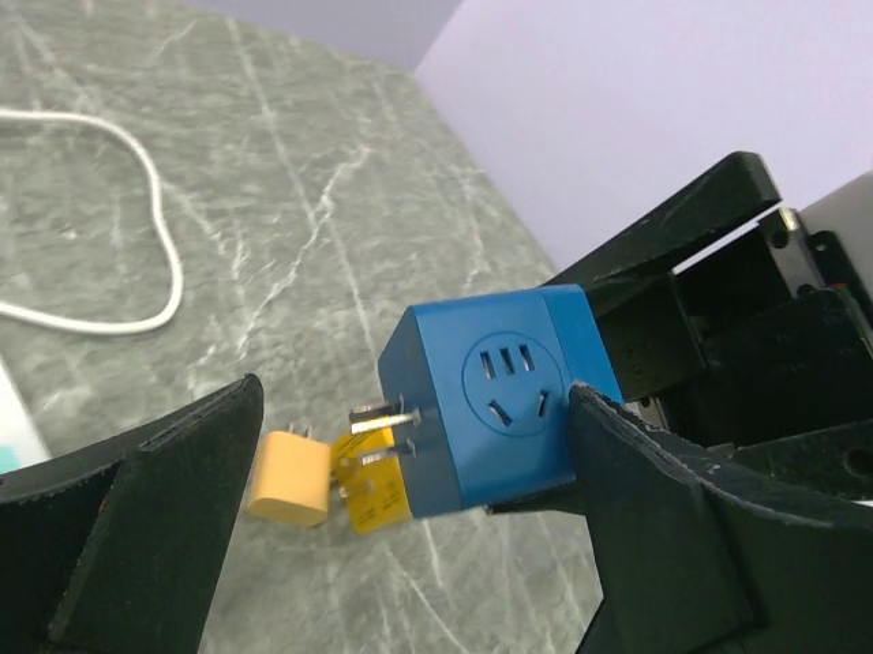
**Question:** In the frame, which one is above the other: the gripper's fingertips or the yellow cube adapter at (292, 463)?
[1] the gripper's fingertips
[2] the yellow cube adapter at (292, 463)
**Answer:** 1

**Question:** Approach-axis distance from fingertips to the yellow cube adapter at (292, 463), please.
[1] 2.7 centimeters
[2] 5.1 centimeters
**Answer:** 2

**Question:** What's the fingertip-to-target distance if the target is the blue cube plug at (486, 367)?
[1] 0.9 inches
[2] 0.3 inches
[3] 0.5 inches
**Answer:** 1

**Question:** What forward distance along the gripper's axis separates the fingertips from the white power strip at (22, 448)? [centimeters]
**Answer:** 1.8 centimeters.

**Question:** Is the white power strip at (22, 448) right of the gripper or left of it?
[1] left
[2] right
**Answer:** 1

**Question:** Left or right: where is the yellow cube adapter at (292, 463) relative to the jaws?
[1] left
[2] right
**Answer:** 1

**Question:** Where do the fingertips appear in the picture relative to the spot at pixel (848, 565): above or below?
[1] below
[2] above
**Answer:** 2

